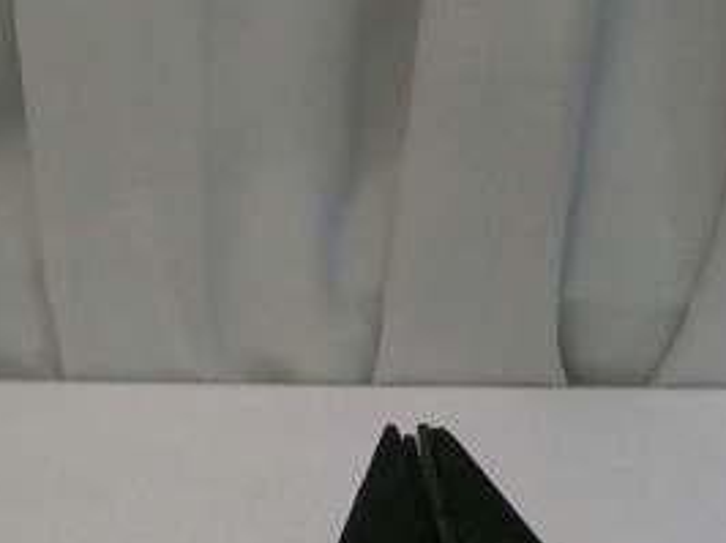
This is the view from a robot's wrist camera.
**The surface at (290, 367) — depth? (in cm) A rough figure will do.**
It's roughly 50 centimetres from the lens.

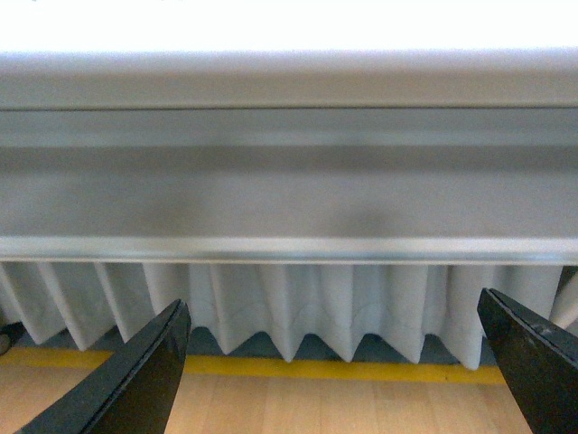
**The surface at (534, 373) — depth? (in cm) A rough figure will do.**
It's roughly 8 centimetres from the lens.

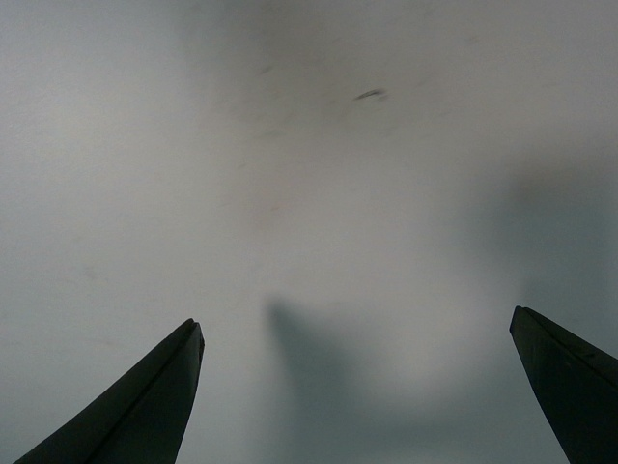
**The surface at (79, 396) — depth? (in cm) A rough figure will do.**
It's roughly 14 centimetres from the lens.

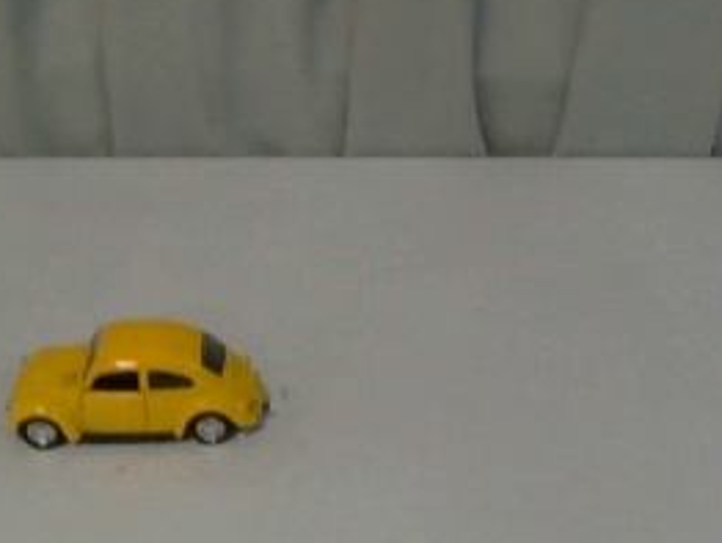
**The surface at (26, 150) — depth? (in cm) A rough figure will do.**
It's roughly 67 centimetres from the lens.

